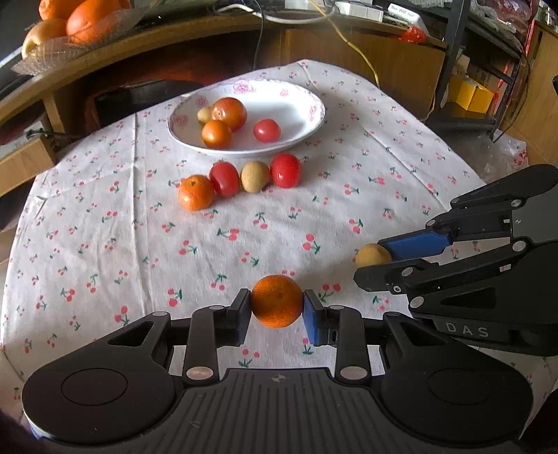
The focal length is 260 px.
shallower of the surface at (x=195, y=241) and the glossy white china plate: The surface at (x=195, y=241)
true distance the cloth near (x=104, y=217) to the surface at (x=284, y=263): 18 centimeters
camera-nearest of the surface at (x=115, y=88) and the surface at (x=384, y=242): The surface at (x=384, y=242)
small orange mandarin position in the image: (x=277, y=301)
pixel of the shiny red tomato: (x=266, y=130)
